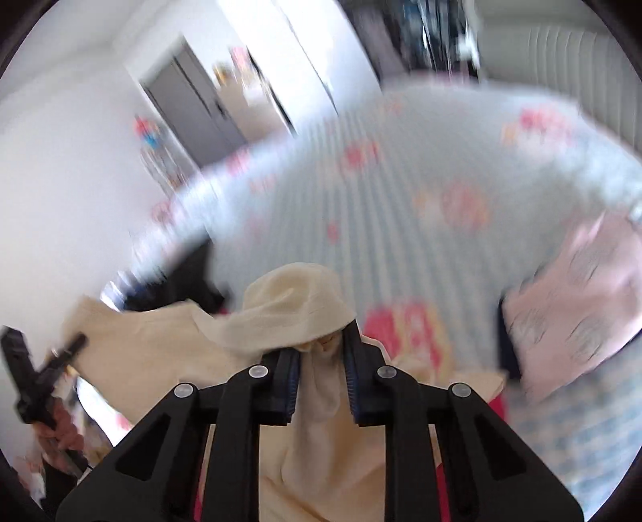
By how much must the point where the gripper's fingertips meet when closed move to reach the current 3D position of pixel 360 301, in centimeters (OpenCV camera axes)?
(6.1, 2.6, 23.7)

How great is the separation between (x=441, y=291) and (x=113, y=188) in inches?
115.30

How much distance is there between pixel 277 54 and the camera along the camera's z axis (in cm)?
139.2

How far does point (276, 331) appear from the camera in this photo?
0.321 feet

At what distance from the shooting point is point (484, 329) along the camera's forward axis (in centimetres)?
23.9

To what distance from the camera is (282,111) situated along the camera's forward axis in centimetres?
183.4

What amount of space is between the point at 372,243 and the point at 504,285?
24.1cm

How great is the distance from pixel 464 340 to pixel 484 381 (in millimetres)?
83

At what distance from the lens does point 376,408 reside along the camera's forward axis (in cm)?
6.1

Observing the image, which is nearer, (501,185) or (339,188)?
(501,185)

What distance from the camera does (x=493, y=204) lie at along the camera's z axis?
1.131ft

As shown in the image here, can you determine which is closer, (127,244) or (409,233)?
(409,233)

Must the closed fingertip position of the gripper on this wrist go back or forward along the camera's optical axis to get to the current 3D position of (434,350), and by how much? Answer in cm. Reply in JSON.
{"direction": "forward", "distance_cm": 12.9}

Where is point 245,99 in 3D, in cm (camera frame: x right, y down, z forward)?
(-65.2, -142.3, 177.5)

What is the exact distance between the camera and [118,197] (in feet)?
6.237

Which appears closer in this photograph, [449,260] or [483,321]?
[483,321]

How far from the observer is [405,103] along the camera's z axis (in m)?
0.736

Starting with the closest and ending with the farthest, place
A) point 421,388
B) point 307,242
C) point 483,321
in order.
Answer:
point 421,388 → point 483,321 → point 307,242

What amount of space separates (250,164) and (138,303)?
0.813 meters

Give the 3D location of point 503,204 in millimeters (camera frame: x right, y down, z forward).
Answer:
(316, -95, 330)

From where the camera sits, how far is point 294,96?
168.6 cm

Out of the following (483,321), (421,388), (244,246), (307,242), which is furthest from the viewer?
(244,246)

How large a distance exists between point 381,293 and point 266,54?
2029mm

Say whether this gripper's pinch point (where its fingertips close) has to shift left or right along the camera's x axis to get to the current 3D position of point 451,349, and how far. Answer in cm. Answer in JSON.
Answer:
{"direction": "right", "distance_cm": 15.4}

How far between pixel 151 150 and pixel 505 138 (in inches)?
125.06

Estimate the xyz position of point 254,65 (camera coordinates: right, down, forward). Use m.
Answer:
(-0.535, -1.615, 1.523)

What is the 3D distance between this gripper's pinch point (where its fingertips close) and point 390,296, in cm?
23.9
